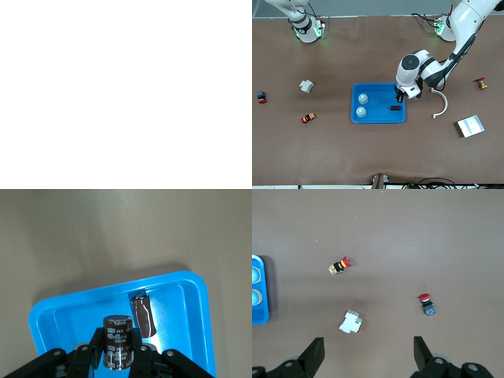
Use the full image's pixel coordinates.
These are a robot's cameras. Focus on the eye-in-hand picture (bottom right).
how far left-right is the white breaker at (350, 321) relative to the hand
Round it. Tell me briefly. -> Probably 4 inches left.
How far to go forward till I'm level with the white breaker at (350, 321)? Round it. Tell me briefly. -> The white breaker at (350, 321): 15 inches.
